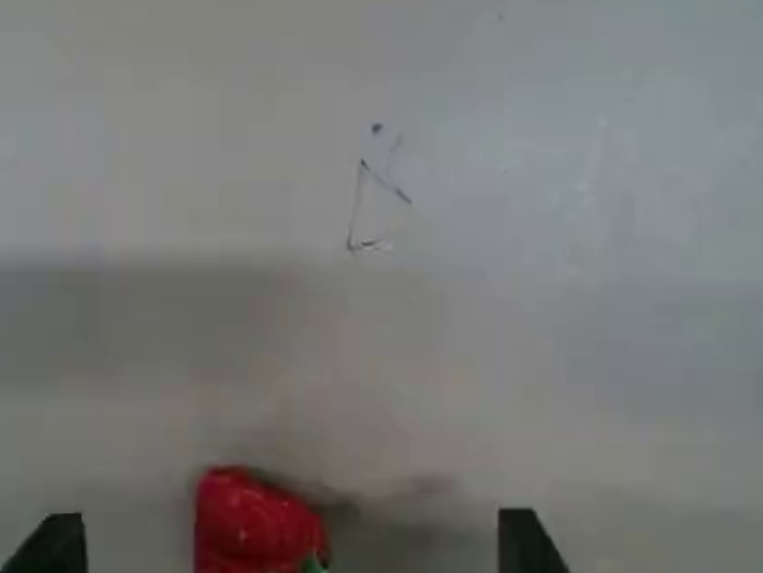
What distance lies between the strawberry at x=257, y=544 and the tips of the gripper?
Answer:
Approximately 11 millimetres
